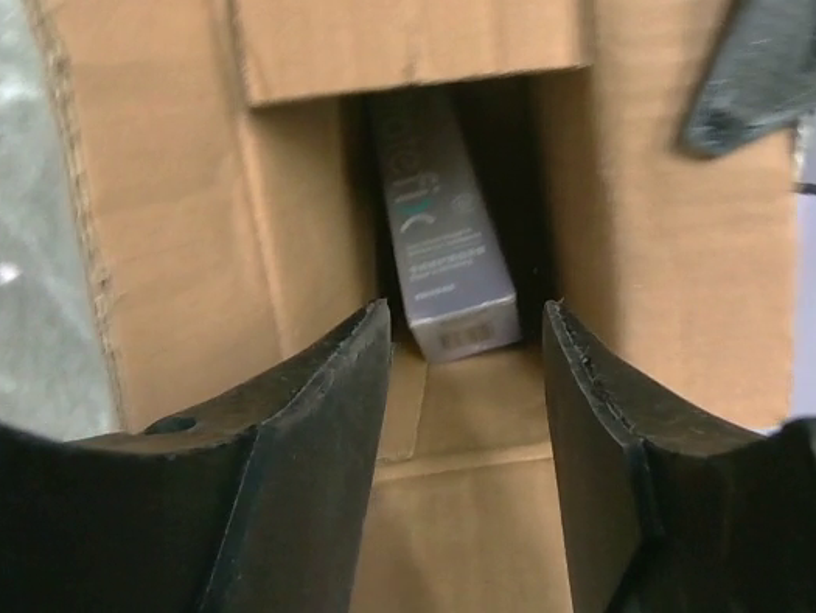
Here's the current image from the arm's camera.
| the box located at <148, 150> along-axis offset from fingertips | 2.4 centimeters. |
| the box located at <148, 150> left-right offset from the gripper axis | Left: 7.3 centimeters. |
